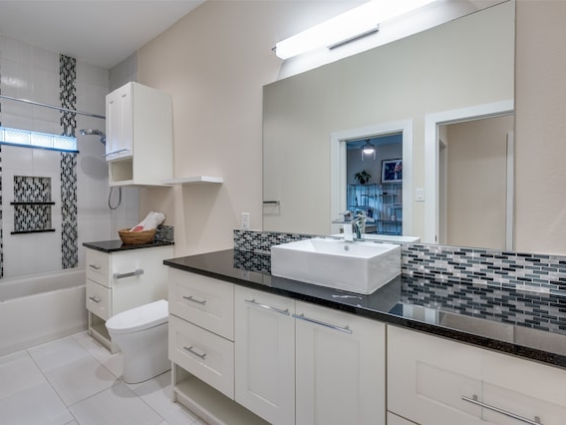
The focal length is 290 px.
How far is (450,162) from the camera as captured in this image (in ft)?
4.33

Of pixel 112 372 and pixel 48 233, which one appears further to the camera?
pixel 48 233

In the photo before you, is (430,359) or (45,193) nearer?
(430,359)

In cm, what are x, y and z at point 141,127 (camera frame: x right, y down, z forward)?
(-120, -72, 252)

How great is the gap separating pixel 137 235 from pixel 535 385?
104 inches

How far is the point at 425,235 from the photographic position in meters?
1.36

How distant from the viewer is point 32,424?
161 cm

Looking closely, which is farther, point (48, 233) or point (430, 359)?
point (48, 233)

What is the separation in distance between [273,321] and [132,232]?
1836mm

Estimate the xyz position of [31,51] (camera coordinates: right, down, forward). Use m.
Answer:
(-2.55, -1.64, 3.06)

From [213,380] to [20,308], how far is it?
78.0 inches

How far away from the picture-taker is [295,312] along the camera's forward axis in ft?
3.80

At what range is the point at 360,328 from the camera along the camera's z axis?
97 cm

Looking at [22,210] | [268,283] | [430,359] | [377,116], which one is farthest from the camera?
[22,210]

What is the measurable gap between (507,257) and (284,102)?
147 centimetres

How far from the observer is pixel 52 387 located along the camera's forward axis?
1.93 m

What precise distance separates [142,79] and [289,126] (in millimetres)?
2061

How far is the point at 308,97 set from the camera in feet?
5.90

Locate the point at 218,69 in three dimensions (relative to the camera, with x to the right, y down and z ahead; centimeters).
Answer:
(-50, -111, 230)

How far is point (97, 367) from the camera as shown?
2160 millimetres

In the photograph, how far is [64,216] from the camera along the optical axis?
10.8 ft

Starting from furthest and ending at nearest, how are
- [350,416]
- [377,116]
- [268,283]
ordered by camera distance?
[377,116], [268,283], [350,416]

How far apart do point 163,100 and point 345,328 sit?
2.55 meters
